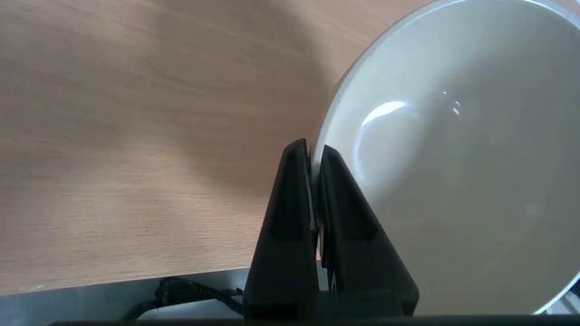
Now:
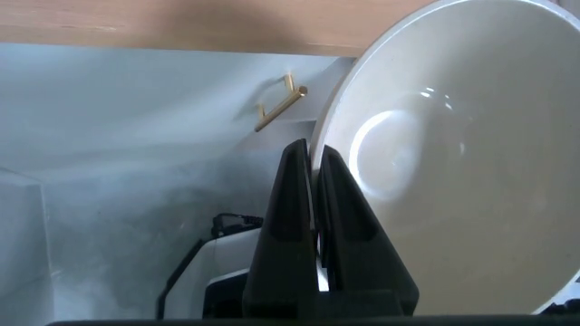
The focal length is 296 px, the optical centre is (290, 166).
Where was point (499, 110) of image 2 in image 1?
out of view
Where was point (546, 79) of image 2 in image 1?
out of view
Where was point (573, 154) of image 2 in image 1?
out of view
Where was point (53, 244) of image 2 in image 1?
out of view
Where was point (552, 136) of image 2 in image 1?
out of view
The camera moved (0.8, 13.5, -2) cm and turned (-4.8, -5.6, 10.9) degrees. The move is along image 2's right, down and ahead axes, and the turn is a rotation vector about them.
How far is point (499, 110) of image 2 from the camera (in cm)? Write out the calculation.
Match in image 1: out of view, so can't triangulate
Depth by eye ≈ 16.7 cm
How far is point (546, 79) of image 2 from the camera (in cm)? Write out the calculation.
Match in image 1: out of view, so can't triangulate
Depth by eye ≈ 15.0 cm
